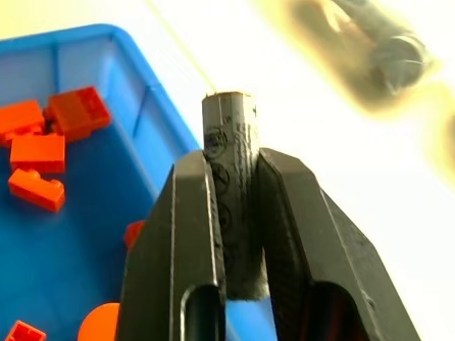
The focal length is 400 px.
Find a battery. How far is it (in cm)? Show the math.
Location: (233, 184)
Edge pixels: (227, 92), (241, 299)
Apparent span = sqrt((241 - 227)^2 + (299 - 92)^2) = 207 px
True span ≈ 4.7 cm
Distance = focal length * true span / apparent span = 400 * 4.7 / 207 = 9.1 cm
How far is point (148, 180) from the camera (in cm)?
25.0
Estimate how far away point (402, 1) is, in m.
0.37
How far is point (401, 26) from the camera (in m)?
0.36
